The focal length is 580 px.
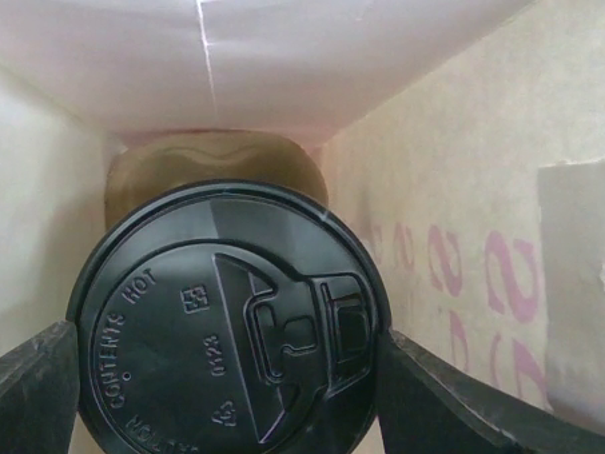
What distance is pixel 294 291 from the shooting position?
145 mm

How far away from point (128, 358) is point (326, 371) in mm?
50

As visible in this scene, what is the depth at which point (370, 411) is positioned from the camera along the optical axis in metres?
0.142

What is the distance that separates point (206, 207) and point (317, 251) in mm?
30

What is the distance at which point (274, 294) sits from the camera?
0.474 ft

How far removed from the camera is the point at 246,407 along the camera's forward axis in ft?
0.465

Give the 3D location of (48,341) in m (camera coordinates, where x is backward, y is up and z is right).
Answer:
(-0.123, -0.026, -0.057)

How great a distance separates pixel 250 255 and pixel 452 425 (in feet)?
0.220

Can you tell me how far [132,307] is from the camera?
140 millimetres

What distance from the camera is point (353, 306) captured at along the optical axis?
146 millimetres

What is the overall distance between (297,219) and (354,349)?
36 millimetres

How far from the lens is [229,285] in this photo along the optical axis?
143 millimetres

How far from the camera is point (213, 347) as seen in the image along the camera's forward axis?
0.142 meters

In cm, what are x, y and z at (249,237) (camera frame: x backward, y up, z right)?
(-14.6, -0.3, -1.4)

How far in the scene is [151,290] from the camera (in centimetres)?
14.1

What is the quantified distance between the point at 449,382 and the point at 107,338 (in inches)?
3.21

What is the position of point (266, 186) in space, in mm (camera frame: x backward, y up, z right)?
(-150, 10, -10)

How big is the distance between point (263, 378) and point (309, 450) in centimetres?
2.1
